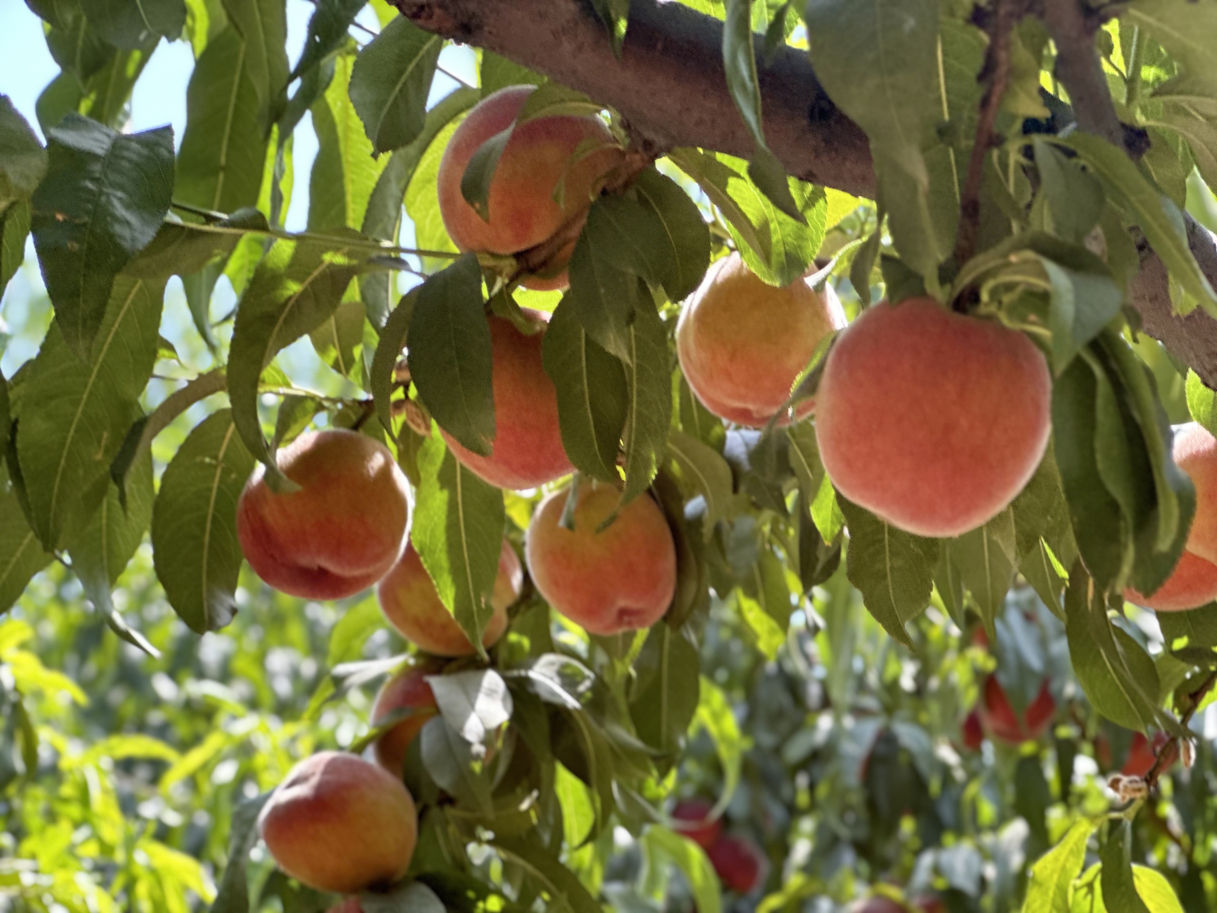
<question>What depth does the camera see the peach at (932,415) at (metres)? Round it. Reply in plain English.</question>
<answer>Along the camera's viewing axis, the peach at (932,415) is 0.56 metres out.</answer>
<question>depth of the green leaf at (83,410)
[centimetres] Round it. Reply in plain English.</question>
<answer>The range from the camera to the green leaf at (83,410) is 75 centimetres.</answer>
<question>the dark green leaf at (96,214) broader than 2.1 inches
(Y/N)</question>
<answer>N</answer>
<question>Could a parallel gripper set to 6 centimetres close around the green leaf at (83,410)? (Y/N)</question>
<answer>Y</answer>
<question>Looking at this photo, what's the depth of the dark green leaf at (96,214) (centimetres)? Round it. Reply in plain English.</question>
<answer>Relative to the camera, the dark green leaf at (96,214) sits at a depth of 63 centimetres.</answer>
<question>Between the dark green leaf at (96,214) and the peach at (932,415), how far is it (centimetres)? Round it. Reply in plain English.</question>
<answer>The 3D distance between the peach at (932,415) and the dark green leaf at (96,214) comes to 28 centimetres.</answer>
